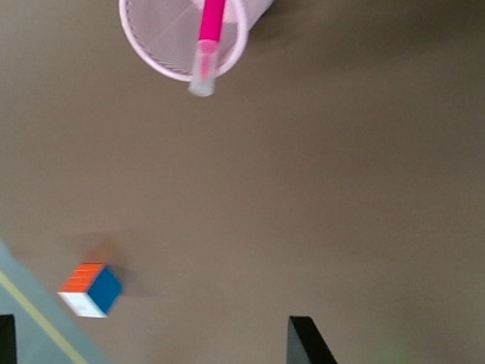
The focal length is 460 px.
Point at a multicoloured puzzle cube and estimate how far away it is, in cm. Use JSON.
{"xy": [90, 290], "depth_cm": 70.7}
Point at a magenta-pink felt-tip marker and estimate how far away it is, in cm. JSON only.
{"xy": [209, 27], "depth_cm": 28.3}
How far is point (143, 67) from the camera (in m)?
0.448
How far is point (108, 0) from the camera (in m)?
0.412
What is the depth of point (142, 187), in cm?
57.1
